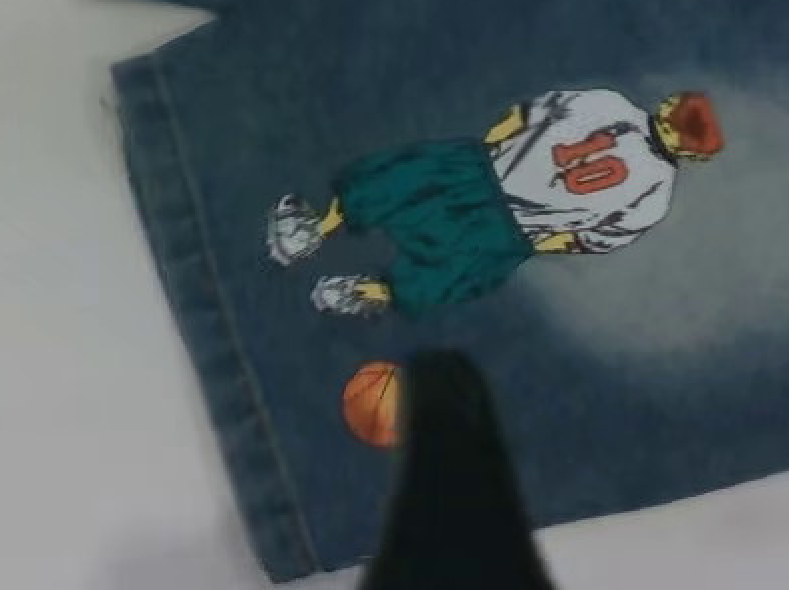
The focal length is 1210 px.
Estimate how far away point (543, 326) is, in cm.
38.5
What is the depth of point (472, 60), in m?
0.404
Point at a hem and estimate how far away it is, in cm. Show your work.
Position in the image: (161, 185)
Opposite edges: (123, 62), (292, 580)
Size in the image = sqrt((292 - 123)**2 + (580 - 62)**2) = 545 px
Physical size ~ 17.5 cm
Distance = focal length * physical size / size in the image = 1210 * 17.5 / 545 = 38.9 cm
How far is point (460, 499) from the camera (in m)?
0.096
